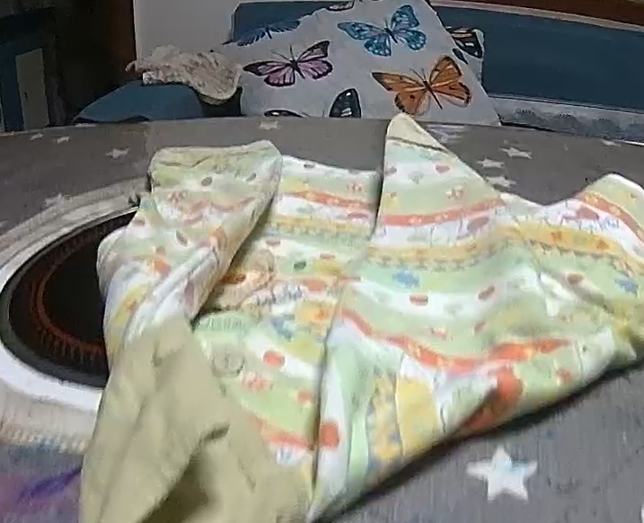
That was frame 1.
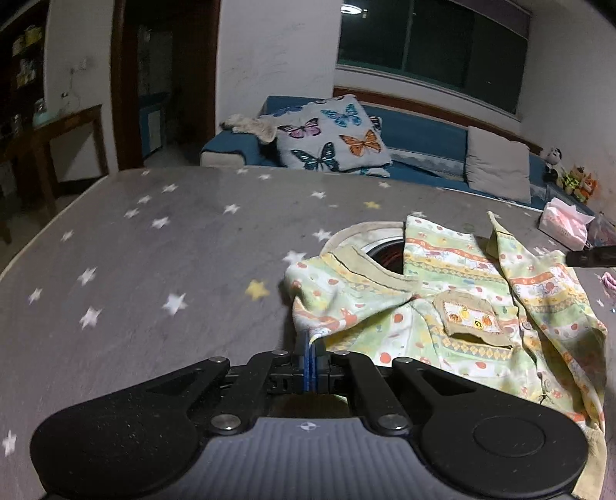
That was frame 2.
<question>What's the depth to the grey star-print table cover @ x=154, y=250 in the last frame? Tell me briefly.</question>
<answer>Approximately 29.7 cm.</answer>
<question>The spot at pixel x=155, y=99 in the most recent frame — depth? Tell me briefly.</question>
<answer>Around 240.7 cm.</answer>
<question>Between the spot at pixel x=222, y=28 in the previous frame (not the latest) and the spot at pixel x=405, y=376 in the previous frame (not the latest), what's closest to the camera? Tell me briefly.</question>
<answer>The spot at pixel x=405, y=376 in the previous frame (not the latest) is closest.</answer>
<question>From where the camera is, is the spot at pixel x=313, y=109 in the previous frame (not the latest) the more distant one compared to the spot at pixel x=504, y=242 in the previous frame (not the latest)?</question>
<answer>yes</answer>
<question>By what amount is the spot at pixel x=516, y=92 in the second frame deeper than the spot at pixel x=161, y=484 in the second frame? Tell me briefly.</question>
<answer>The gap is 198.6 cm.</answer>
